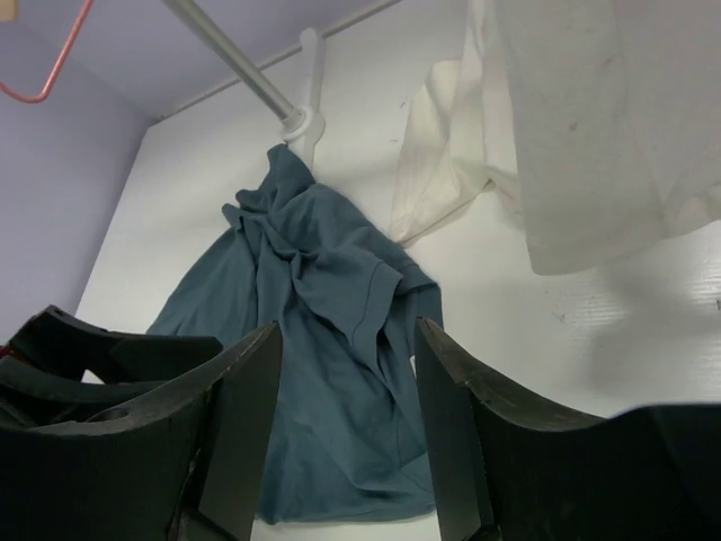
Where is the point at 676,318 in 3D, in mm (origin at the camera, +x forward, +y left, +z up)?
(282, -201, -29)

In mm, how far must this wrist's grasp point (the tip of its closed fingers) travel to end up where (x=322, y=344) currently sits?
266

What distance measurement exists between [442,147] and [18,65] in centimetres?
76.8

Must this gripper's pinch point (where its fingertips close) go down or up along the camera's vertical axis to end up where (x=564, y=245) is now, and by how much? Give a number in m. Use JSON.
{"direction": "up", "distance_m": 0.032}

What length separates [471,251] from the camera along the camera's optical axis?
1.258 feet

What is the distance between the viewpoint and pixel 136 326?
0.641 m

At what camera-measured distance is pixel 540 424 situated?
2.51 inches

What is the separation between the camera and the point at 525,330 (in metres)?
0.333

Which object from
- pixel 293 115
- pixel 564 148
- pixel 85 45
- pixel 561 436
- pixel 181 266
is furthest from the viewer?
pixel 85 45

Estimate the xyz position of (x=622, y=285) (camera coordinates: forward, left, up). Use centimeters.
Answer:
(30.7, -18.0, -0.8)

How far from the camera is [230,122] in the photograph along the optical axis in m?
0.722

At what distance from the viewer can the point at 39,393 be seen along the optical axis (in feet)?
0.685

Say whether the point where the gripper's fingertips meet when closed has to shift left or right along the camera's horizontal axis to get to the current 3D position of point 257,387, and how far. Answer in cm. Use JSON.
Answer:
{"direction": "left", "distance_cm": 2.1}

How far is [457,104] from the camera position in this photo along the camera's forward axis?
1.292 feet

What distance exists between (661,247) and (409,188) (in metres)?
0.224

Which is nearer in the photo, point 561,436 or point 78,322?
point 561,436

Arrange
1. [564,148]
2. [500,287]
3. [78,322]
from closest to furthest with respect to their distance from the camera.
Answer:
[564,148] → [78,322] → [500,287]

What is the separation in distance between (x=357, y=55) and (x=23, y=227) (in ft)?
2.046

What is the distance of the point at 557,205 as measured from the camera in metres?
0.178

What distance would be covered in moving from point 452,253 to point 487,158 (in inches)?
3.59

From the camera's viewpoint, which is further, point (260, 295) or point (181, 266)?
point (181, 266)

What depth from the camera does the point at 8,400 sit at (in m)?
0.207

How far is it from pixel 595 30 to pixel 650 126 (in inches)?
1.76

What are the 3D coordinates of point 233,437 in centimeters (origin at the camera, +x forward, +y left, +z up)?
(9.2, 2.7, -3.4)

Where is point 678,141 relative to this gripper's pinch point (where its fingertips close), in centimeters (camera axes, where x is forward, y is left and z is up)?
(0.8, -11.8, 6.6)

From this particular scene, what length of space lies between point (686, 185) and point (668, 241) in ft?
0.484

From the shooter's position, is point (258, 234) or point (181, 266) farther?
point (181, 266)
